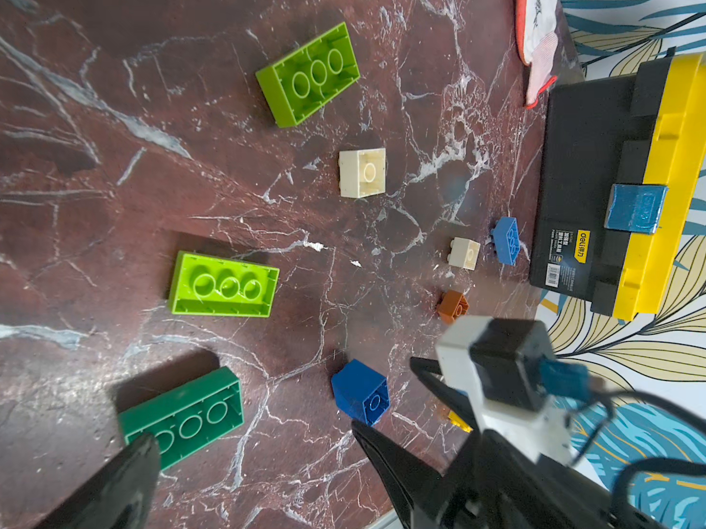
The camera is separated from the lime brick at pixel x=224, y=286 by 7.8 inches.
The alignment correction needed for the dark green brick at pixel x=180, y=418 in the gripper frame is 3.0 inches to the left and 2.7 inches down.
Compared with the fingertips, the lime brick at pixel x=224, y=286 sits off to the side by 2.2 inches to the left.
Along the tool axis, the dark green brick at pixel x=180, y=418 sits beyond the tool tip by 2.5 inches.
